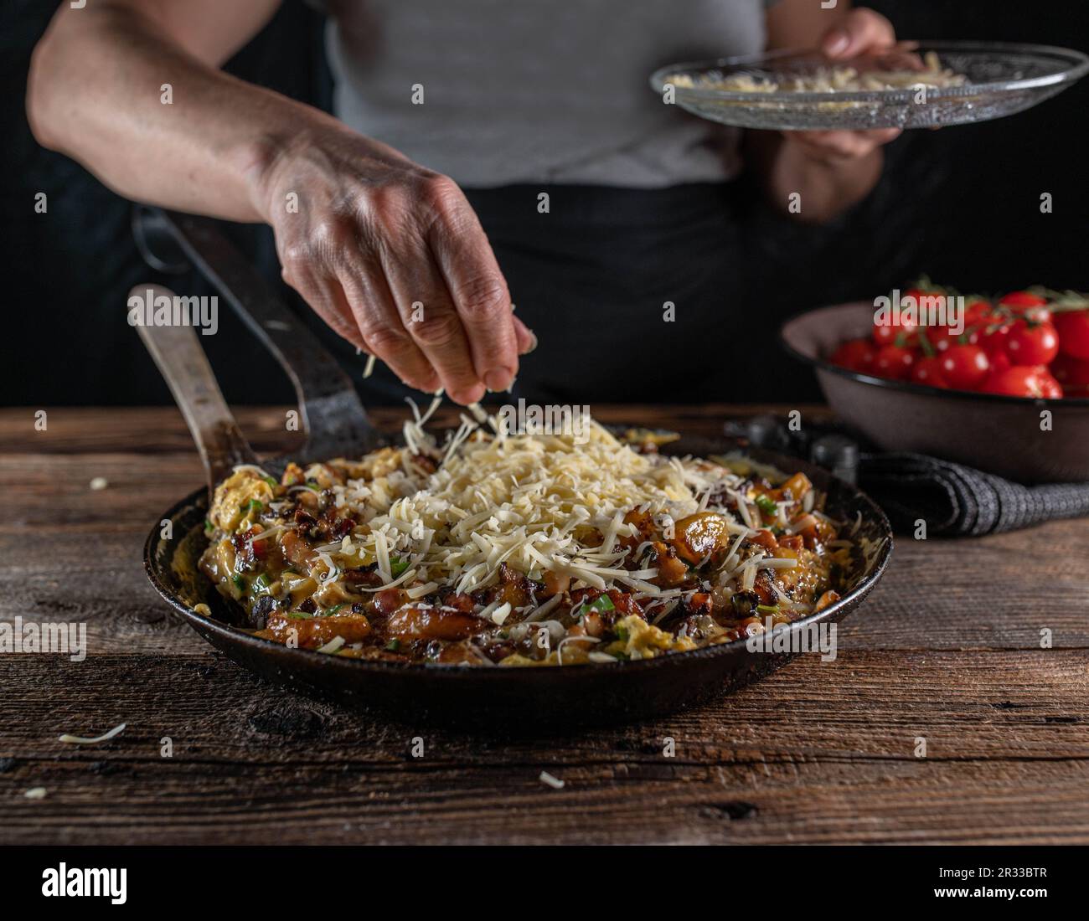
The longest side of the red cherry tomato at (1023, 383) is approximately 3.7 cm.
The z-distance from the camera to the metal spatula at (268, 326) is 75.5 cm.
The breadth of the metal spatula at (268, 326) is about 6.9 cm.
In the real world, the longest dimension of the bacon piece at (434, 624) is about 3.5 cm.
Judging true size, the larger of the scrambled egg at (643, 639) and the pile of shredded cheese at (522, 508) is the pile of shredded cheese.
